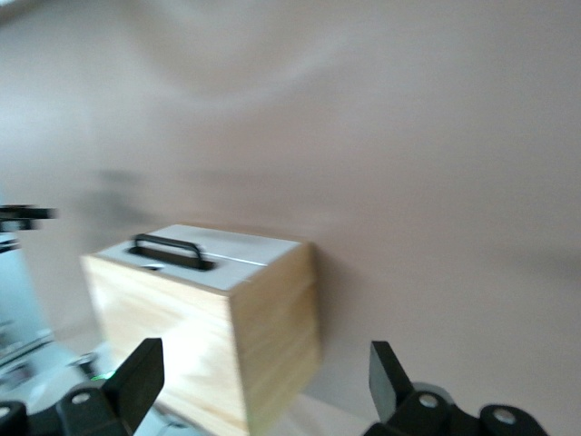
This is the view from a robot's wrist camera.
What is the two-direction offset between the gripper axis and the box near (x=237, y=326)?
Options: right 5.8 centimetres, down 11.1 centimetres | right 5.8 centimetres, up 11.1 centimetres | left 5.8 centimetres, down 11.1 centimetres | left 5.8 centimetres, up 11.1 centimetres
left 5.8 centimetres, down 11.1 centimetres
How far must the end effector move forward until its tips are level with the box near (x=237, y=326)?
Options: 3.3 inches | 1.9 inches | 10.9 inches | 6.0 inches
10.9 inches
